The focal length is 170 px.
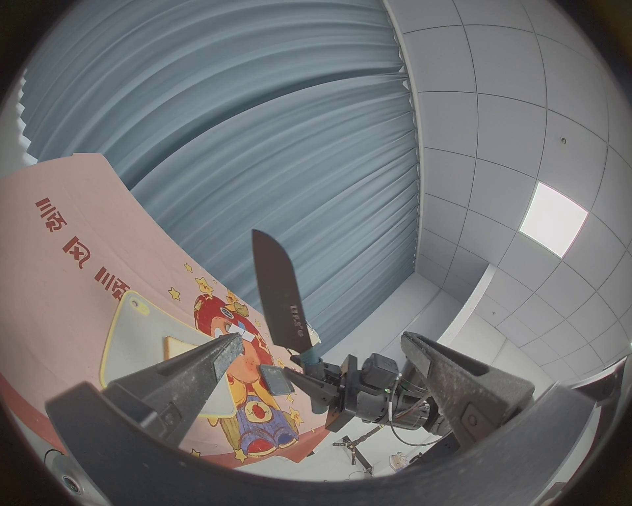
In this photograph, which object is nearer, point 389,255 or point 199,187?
point 199,187

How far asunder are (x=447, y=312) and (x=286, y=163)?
331.1cm

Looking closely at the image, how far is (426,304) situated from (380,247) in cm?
167.1

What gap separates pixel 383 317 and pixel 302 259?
2.216 meters

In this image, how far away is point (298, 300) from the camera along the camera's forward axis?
0.666ft

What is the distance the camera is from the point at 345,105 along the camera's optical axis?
99.5cm

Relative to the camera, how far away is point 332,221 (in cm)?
147.7

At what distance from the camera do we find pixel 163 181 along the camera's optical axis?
0.672m

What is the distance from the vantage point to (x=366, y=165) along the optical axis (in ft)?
4.502

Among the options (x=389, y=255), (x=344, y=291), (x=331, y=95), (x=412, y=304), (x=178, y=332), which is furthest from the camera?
(x=412, y=304)

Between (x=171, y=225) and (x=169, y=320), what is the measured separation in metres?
0.847

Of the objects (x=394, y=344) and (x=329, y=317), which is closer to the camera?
(x=329, y=317)

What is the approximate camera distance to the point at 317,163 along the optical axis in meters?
1.148

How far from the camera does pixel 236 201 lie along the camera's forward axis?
978mm

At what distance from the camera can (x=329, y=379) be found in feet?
0.689

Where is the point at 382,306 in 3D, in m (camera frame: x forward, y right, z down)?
(3.001, 1.261, 1.014)

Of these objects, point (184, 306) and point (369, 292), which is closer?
point (184, 306)

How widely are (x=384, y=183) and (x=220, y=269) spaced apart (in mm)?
1678

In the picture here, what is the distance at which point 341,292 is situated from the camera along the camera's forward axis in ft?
6.843

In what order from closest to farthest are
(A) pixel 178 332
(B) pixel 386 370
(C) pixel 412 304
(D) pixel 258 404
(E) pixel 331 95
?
(B) pixel 386 370 < (A) pixel 178 332 < (D) pixel 258 404 < (E) pixel 331 95 < (C) pixel 412 304

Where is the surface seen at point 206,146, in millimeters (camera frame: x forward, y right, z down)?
(721, -573, -562)

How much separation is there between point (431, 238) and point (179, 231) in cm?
302.0

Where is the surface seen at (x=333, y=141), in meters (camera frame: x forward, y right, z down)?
(1.110, 0.131, -0.811)
